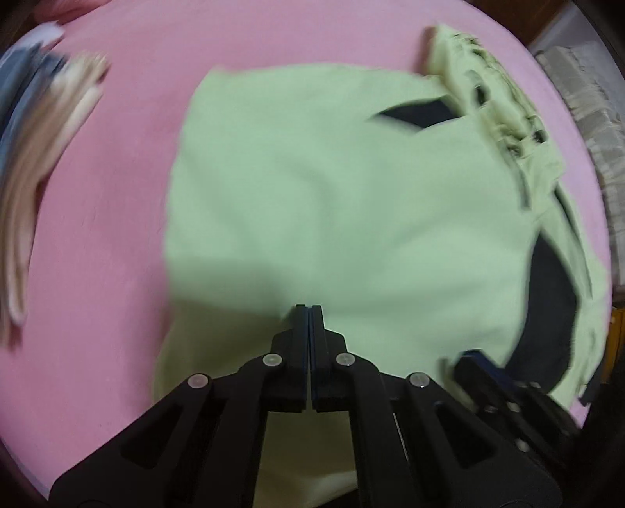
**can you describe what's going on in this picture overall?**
a black gripper is reaching over a pale green garment with dark patches, spread out on a pink surface. there are some blue and cream cloths on the left, and another black mechanical part pokes in at the lower right.

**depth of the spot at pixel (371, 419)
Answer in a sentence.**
The spot at pixel (371, 419) is at a depth of 2.1 inches.

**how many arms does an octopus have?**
eight

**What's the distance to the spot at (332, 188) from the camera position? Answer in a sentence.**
The depth of the spot at (332, 188) is 5.2 inches.

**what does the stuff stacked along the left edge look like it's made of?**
soft fabric

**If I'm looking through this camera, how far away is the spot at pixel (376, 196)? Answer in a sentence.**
From where the picture was taken, the spot at pixel (376, 196) is about 5.3 inches away.

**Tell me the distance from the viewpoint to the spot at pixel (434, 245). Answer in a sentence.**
In camera coordinates, the spot at pixel (434, 245) has a depth of 6.2 inches.

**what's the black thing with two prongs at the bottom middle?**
the robot's gripper

